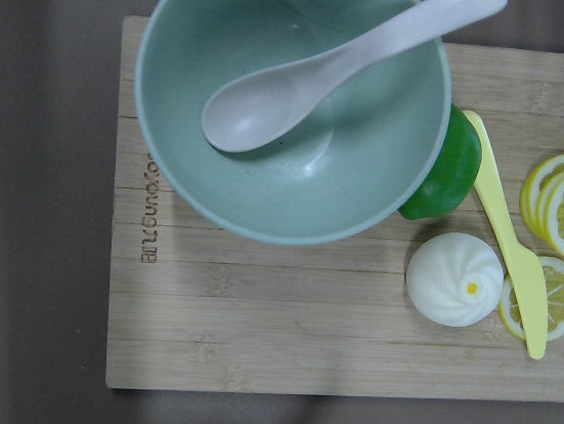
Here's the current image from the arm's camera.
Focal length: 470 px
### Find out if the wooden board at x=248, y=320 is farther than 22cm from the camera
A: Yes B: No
A

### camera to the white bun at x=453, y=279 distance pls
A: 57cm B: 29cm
B

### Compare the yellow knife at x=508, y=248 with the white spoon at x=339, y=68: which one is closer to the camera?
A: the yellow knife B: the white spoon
B

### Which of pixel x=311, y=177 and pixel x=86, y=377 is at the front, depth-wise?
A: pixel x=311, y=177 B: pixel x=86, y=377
A

